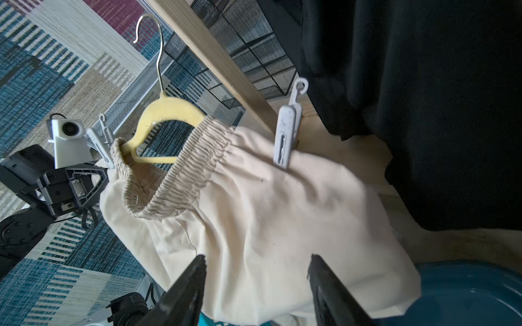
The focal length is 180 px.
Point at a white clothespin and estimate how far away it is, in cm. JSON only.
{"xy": [291, 112], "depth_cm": 14.5}
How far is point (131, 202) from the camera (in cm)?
20.7
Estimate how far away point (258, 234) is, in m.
0.158
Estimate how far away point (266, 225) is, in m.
0.159
